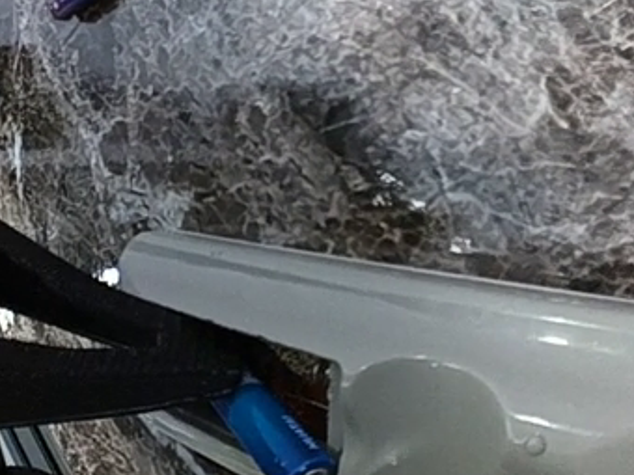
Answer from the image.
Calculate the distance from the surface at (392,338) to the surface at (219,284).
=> 41 millimeters.
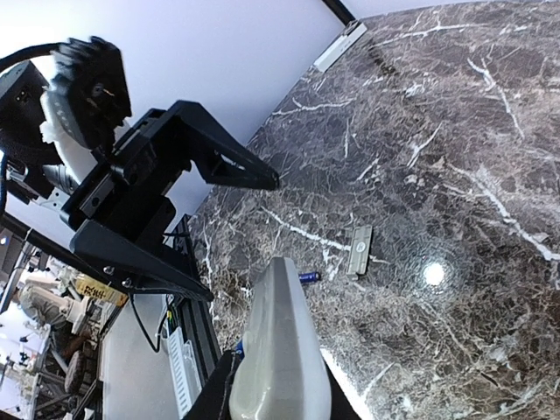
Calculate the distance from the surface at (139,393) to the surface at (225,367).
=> 579 millimeters.
